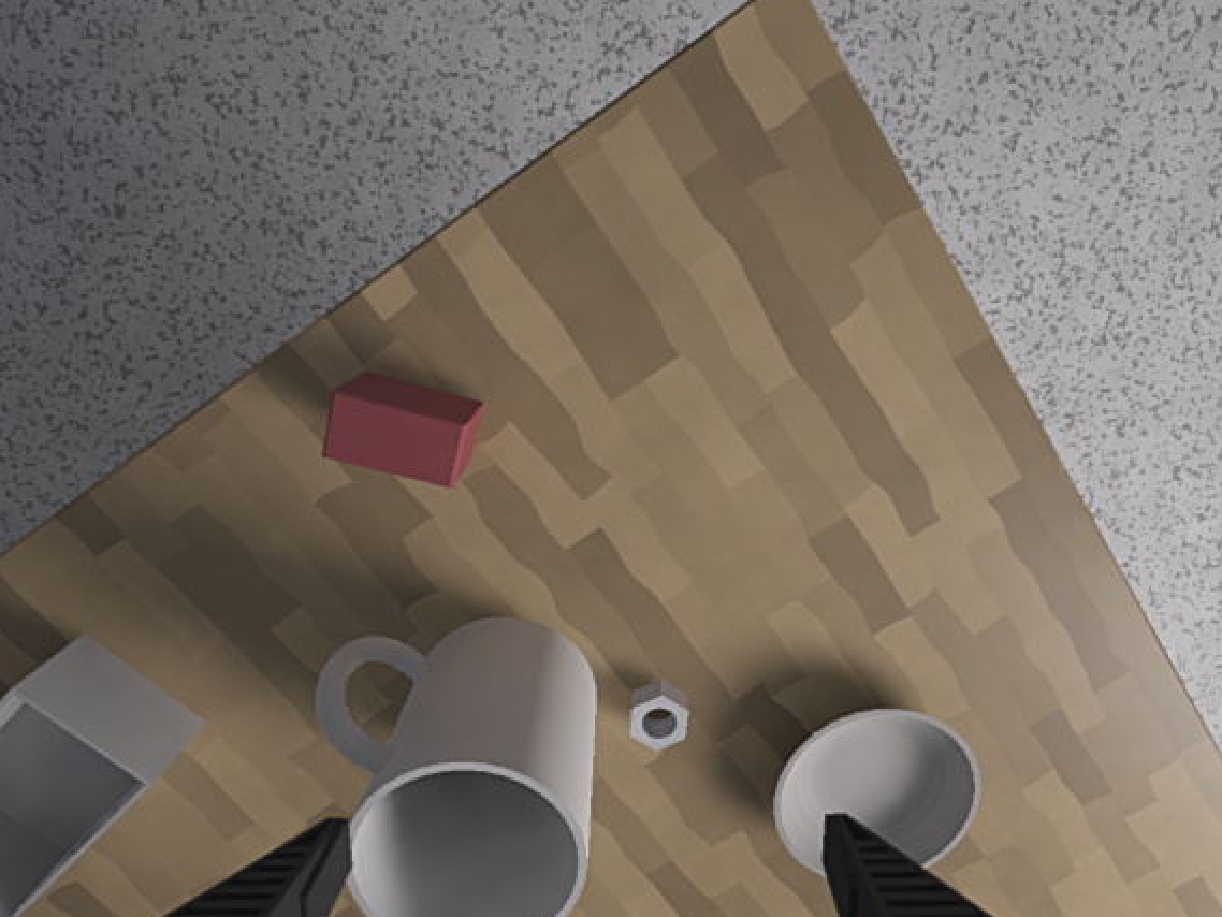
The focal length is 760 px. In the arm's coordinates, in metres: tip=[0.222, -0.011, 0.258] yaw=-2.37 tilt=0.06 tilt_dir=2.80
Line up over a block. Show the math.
Block: pixel (402, 428)
Spot straight below the gripper: (606, 509)
Offset right in the picture ≈ -0.074 m
Offset up in the picture ≈ 0.048 m
Picture right, in the arm's axes = (cos(yaw), sin(yaw)) = (cos(-2.37), sin(-2.37)) = (-0.717, -0.697)
Picture up, in the arm's axes = (-sin(yaw), cos(yaw)) = (0.697, -0.717)
Move = offset right × picture right + offset up × picture up = -0.074 × (-0.717, -0.697) + 0.048 × (0.697, -0.717) = (0.087, 0.017) m
Goal = tip + move = (0.222, -0.011) + (0.087, 0.017) = (0.309, 0.006) m
Length of the move = √(0.087² + 0.017²) = 0.089 m
Already lined up (within 0.02 m)? 0.089 ≥ 0.02, so no
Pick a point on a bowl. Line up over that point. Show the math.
Bowl: pixel (881, 784)
Spot straight below the gripper: (606, 509)
Offset right in the picture ≈ 0.136 m
Offset up in the picture ≈ -0.146 m
Picture right, in the arm's axes = (cos(yaw), sin(yaw)) = (cos(-2.37), sin(-2.37)) = (-0.717, -0.697)
Picture up, in the arm's axes = (-sin(yaw), cos(yaw)) = (0.697, -0.717)
Move = offset right × picture right + offset up × picture up = 0.136 × (-0.717, -0.697) + (-0.146) × (0.697, -0.717) = (-0.199, 0.010) m
Goal = tip + move = (0.222, -0.011) + (-0.199, 0.010) = (0.023, -0.001) m
Length of the move = √((-0.199)² + 0.010²) = 0.199 m
Already lined up (within 0.02 m)? 0.199 ≥ 0.02, so no
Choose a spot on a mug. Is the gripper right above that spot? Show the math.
Mug: pixel (471, 827)
Spot straight below the gripper: (606, 509)
Offset right in the picture ≈ -0.059 m
Offset up in the picture ≈ -0.131 m
Picture right, in the arm's axes = (cos(yaw), sin(yaw)) = (cos(-2.37), sin(-2.37)) = (-0.717, -0.697)
Picture up, in the arm's axes = (-sin(yaw), cos(yaw)) = (0.697, -0.717)
Move = offset right × picture right + offset up × picture up = -0.059 × (-0.717, -0.697) + (-0.131) × (0.697, -0.717) = (-0.049, 0.135) m
Goal = tip + move = (0.222, -0.011) + (-0.049, 0.135) = (0.173, 0.124) m
Length of the move = √((-0.049)² + 0.135²) = 0.144 m
Lined up (within 0.02 m)? 0.144 ≥ 0.02, so no
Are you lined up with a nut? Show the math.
Nut: pixel (660, 729)
Spot straight below the gripper: (606, 509)
Offset right in the picture ≈ 0.024 m
Offset up in the picture ≈ -0.109 m
Picture right, in the arm's axes = (cos(yaw), sin(yaw)) = (cos(-2.37), sin(-2.37)) = (-0.717, -0.697)
Picture up, in the arm's axes = (-sin(yaw), cos(yaw)) = (0.697, -0.717)
Move = offset right × picture right + offset up × picture up = 0.024 × (-0.717, -0.697) + (-0.109) × (0.697, -0.717) = (-0.093, 0.061) m
Goal = tip + move = (0.222, -0.011) + (-0.093, 0.061) = (0.129, 0.050) m
Length of the move = √((-0.093)² + 0.061²) = 0.111 m
Lined up (within 0.02 m)? 0.111 ≥ 0.02, so no
